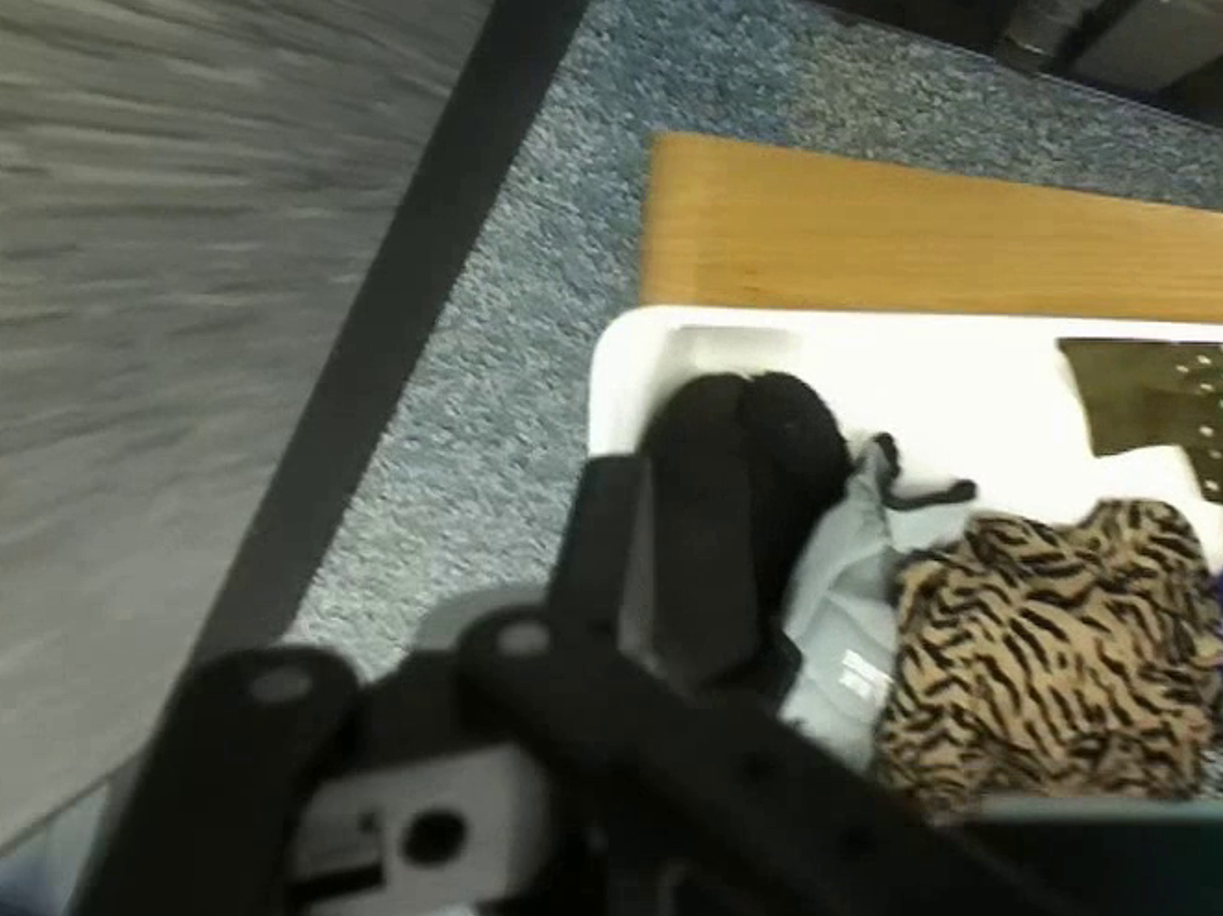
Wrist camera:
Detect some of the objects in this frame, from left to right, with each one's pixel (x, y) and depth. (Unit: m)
- black cloth: [744, 470], 0.612 m
- gray cloth: [839, 609], 0.623 m

